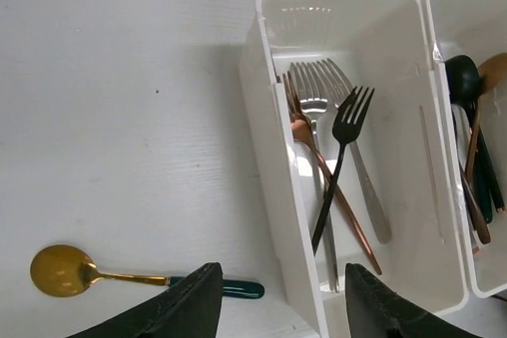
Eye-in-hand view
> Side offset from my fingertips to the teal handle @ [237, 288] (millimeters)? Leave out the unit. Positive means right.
-46
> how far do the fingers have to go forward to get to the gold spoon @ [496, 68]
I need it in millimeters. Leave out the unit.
290
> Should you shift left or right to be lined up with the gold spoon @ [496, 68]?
right
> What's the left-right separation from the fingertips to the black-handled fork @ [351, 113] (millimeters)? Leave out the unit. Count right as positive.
58
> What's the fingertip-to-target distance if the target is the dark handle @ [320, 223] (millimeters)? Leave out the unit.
221
